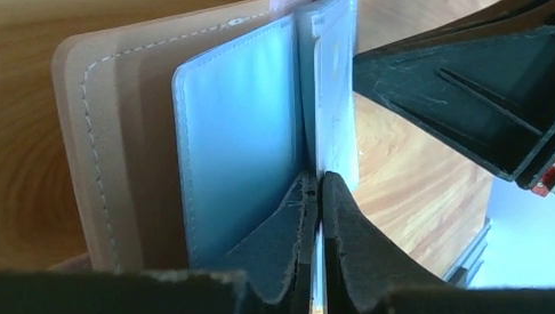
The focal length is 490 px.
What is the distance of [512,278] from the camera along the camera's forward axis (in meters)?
0.760

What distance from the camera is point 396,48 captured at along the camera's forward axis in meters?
0.189

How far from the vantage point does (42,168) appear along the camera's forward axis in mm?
108

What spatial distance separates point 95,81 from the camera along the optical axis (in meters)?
0.093

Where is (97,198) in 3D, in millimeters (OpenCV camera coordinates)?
(-34, 8, 99)

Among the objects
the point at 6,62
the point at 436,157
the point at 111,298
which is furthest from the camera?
the point at 436,157

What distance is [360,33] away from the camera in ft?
0.727

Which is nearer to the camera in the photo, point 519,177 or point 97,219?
point 97,219

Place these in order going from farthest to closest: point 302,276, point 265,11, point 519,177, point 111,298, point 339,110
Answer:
1. point 519,177
2. point 339,110
3. point 265,11
4. point 302,276
5. point 111,298

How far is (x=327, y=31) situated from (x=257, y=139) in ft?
0.123

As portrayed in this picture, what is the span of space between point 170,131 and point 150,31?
21 mm

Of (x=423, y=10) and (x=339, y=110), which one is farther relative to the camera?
(x=423, y=10)

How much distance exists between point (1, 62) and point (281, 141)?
0.212ft

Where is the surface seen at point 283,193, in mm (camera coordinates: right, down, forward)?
(2, 10, 136)

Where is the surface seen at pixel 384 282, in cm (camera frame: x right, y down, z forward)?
(1.6, 1.8, 7.3)

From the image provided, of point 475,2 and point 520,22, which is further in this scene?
point 475,2

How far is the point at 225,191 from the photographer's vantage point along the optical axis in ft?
0.379

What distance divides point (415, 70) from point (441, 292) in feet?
0.542

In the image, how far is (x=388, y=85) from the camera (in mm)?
191

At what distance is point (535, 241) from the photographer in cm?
73.1

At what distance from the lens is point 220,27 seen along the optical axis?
0.113 m

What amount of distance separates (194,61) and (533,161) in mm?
148

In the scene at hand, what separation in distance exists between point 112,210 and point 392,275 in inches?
2.25
